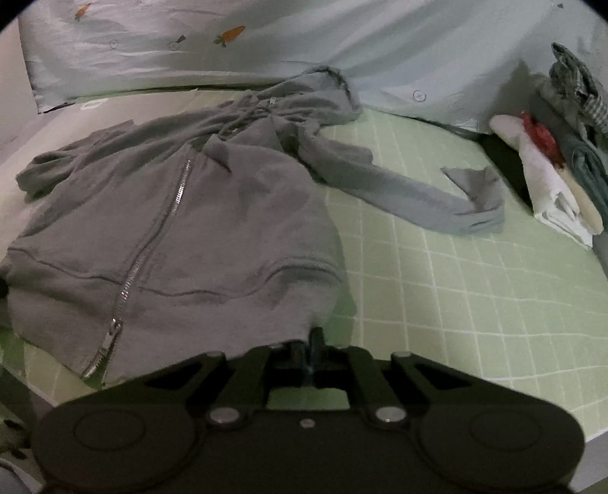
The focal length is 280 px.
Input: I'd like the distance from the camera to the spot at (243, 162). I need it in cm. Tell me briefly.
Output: The spot at (243, 162) lies at roughly 27.9cm from the camera.
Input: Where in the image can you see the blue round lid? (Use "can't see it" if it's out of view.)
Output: can't see it
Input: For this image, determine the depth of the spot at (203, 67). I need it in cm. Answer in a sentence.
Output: As far as I can tell, the spot at (203, 67) is 48.2cm from the camera.
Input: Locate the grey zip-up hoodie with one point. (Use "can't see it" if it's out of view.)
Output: (171, 227)
